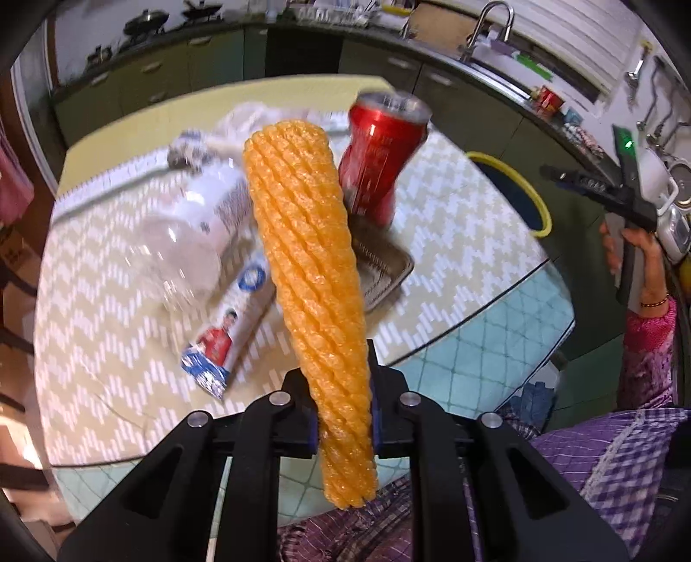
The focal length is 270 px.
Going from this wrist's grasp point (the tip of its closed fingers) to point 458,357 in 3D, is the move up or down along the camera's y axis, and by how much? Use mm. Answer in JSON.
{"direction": "down", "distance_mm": 23}

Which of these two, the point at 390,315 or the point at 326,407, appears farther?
the point at 390,315

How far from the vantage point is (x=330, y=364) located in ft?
0.249

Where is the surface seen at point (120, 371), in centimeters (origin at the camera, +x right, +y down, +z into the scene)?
(-16.9, 6.6, 14.2)

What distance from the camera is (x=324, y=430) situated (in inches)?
2.98

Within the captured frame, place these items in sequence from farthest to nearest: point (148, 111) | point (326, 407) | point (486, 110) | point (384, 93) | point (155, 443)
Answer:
1. point (486, 110)
2. point (148, 111)
3. point (384, 93)
4. point (155, 443)
5. point (326, 407)

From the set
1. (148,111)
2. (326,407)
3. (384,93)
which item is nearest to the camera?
(326,407)

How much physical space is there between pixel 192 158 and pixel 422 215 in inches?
10.17

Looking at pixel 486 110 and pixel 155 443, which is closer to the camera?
pixel 155 443

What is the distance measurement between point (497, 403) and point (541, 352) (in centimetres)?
8.4

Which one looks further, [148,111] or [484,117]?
[484,117]

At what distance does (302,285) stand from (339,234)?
0.059ft

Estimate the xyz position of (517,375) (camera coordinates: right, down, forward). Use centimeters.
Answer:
(15.6, 8.0, 19.0)

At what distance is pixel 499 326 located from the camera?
0.697ft

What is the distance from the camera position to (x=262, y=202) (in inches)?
2.91

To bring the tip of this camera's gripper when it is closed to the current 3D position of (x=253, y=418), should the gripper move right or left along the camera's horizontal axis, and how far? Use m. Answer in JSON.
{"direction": "left", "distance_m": 0.025}

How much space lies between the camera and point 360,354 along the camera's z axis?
3.09 inches

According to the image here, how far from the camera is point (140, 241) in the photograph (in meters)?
0.125

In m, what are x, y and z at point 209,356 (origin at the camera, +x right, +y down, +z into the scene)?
(-0.081, 0.044, 0.145)

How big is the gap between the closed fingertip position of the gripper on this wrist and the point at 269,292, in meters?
0.073

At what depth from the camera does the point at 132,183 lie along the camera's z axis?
0.231 meters

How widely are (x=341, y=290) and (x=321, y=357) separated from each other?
21mm

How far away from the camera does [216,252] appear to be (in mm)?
141

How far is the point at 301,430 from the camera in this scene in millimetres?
67

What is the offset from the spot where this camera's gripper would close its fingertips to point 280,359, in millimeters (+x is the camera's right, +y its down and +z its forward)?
(-41, 15, 41)

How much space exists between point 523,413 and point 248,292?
118.7cm

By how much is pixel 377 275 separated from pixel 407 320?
1.75 inches
